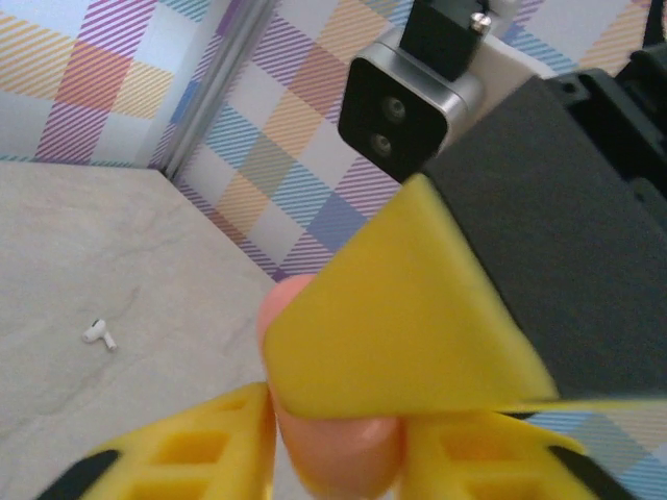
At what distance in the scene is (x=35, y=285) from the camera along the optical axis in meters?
0.39

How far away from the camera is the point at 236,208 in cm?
78.2

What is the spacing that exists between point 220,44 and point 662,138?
2.455 feet

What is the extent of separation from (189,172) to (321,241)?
308mm

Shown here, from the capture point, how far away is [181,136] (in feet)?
2.52

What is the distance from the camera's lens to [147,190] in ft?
2.19

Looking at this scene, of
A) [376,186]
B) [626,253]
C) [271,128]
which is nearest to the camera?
[626,253]

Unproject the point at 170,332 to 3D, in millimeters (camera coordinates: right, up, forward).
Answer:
(-173, -89, 448)

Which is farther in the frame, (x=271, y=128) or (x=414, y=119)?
(x=271, y=128)

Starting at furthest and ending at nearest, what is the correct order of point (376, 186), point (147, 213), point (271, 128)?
1. point (271, 128)
2. point (376, 186)
3. point (147, 213)

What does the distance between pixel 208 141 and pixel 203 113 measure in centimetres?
5.5

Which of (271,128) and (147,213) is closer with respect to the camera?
(147,213)

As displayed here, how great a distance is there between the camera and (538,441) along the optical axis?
67mm

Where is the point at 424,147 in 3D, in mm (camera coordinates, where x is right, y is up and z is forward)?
(34, 36, 141)

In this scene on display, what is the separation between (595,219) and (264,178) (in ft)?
2.39

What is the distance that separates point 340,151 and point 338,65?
141 mm

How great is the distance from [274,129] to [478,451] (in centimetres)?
71.9

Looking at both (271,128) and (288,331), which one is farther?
(271,128)

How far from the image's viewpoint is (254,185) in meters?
0.76

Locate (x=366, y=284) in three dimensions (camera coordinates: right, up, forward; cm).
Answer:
(0.6, -0.5, 6.5)

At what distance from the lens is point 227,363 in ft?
1.52

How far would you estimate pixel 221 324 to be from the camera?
1.677 feet

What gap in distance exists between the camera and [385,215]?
6.4 centimetres
